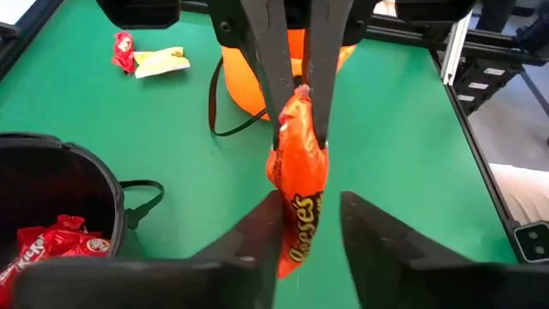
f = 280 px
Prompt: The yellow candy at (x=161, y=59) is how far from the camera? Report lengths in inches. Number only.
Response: 16.6

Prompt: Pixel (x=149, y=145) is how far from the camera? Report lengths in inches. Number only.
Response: 14.5

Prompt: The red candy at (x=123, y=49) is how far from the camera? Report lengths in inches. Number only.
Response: 16.7

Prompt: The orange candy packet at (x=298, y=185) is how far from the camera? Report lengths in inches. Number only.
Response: 3.6

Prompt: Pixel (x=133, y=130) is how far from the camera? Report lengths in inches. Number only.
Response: 14.8

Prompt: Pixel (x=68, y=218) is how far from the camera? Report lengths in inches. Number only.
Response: 11.1

